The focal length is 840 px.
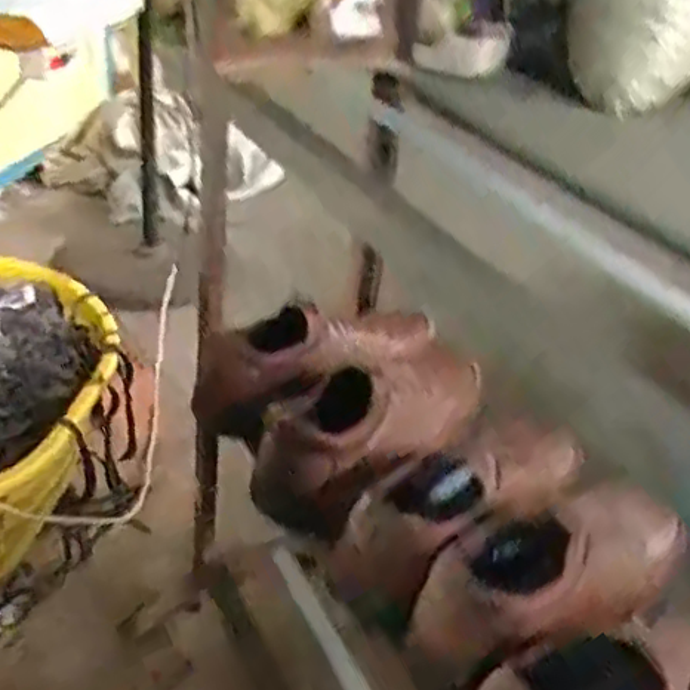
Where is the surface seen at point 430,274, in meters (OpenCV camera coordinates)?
(0.128, -0.106, 1.275)

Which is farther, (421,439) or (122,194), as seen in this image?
(122,194)

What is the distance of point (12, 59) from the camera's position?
4.168ft

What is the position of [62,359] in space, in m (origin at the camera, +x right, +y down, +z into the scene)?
(-0.421, 0.021, 1.266)

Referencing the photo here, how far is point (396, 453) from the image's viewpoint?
2.416 ft

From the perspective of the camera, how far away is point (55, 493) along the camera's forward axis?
1137mm

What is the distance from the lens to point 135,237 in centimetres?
234.2

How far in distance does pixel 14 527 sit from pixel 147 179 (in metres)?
1.40

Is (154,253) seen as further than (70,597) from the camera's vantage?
Yes

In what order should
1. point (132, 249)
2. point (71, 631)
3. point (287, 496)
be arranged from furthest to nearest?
point (132, 249)
point (71, 631)
point (287, 496)

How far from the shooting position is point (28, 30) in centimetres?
111.6

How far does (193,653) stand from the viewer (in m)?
1.09

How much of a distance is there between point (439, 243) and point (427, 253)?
0.081 feet

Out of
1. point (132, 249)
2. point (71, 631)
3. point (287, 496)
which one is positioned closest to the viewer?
point (287, 496)

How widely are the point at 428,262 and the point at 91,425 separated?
1.887 feet

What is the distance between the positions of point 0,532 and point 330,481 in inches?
24.41

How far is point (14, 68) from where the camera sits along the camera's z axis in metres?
1.32

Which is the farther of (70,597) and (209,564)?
(70,597)

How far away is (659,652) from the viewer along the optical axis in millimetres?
495

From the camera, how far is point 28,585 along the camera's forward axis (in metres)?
1.27

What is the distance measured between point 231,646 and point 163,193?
157.1 centimetres

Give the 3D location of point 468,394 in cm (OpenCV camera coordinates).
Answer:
(11.7, 4.7, 79.8)

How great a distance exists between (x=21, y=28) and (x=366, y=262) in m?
0.58
